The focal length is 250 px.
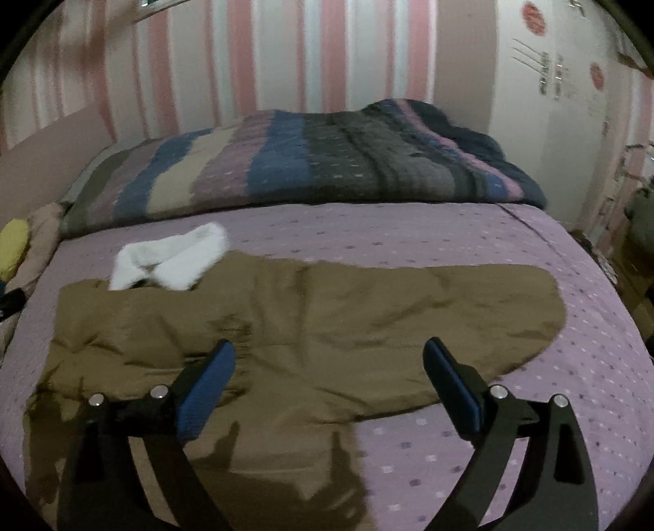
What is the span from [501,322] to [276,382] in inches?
12.44

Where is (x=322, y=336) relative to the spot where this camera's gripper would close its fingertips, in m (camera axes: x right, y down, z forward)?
(-0.007, 0.046, 0.171)

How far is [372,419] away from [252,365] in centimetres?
15.8

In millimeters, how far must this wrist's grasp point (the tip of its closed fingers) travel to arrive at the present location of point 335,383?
160

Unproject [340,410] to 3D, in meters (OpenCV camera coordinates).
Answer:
(0.014, 0.153, 0.243)

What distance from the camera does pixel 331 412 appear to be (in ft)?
0.790

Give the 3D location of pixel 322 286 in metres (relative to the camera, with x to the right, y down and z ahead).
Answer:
(-0.006, 0.025, 0.346)

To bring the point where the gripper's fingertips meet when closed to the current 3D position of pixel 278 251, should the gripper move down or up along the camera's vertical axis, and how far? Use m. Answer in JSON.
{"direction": "up", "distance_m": 0.070}

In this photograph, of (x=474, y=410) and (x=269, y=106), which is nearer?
(x=474, y=410)

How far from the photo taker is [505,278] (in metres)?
0.345

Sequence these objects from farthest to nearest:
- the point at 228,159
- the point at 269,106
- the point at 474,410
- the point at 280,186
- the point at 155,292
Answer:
1. the point at 269,106
2. the point at 228,159
3. the point at 280,186
4. the point at 155,292
5. the point at 474,410

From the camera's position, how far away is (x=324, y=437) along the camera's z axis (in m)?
0.220

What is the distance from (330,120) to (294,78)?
43.5 cm

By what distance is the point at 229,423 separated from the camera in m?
0.216

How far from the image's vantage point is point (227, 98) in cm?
117.9

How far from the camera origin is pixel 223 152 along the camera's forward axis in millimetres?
753

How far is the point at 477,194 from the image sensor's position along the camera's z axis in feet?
2.009

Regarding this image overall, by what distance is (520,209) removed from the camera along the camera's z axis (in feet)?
2.018

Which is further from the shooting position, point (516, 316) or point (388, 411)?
point (516, 316)

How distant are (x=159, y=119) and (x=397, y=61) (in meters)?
1.547

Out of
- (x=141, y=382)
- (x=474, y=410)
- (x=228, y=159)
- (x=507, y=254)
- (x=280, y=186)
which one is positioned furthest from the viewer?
(x=228, y=159)

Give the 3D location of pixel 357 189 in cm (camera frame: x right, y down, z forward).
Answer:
(7.2, -19.2, 58.9)

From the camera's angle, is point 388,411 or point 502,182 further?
point 502,182

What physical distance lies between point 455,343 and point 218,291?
1.130ft

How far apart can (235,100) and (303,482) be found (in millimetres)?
1673

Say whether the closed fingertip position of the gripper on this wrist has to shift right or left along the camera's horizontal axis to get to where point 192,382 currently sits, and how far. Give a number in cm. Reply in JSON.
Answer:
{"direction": "left", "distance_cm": 5.0}

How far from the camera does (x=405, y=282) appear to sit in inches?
13.90
